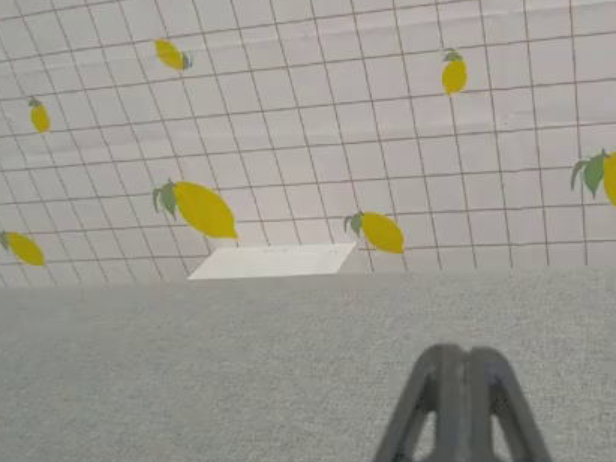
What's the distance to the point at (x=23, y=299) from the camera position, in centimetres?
Approximately 53 cm.
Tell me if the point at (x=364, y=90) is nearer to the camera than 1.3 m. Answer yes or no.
Yes.
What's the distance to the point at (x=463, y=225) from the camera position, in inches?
Approximately 37 in.
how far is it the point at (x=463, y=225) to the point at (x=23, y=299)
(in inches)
Approximately 22 in.
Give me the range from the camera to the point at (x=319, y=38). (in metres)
Approximately 0.90 m.
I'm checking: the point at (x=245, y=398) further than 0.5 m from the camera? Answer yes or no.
No.
